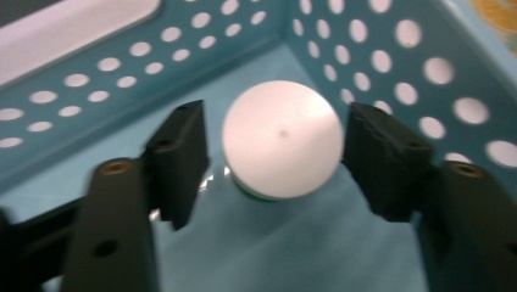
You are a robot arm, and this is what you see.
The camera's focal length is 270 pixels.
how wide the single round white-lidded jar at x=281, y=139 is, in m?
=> 0.040
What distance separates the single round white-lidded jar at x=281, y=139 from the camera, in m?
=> 0.087
